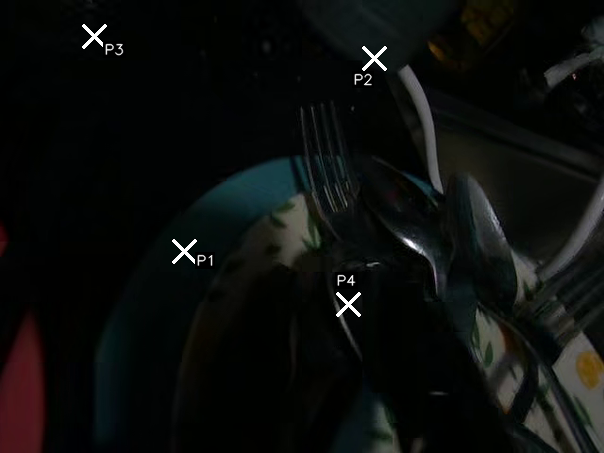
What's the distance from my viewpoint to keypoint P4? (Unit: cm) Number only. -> 9.6
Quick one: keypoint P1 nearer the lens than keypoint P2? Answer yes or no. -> yes
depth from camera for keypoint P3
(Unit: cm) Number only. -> 15.2
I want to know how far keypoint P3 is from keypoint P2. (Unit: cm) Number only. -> 16.9
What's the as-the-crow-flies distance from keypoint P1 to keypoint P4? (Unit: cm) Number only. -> 4.7
